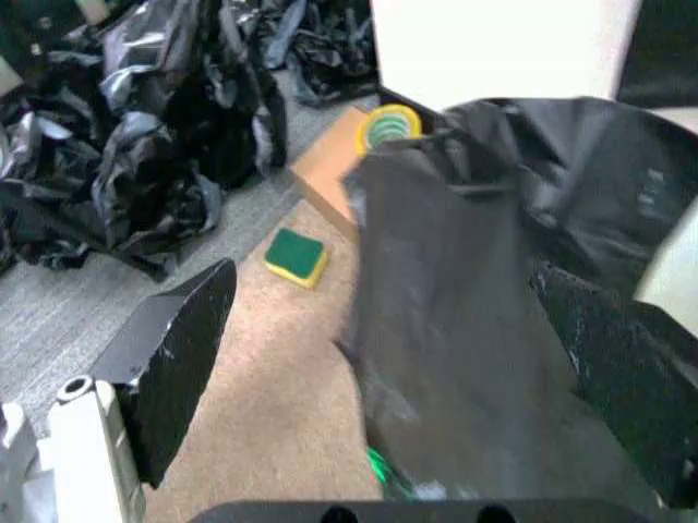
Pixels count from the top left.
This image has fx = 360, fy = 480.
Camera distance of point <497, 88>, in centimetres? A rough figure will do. Approximately 58 cm.
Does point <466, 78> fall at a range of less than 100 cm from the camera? Yes.
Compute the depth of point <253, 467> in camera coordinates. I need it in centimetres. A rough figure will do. Approximately 49 cm.
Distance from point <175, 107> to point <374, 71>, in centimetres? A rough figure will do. Approximately 48 cm.
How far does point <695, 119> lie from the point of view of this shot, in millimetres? Approximately 389 mm.
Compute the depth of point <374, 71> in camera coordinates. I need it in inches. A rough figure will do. Approximately 35 in.
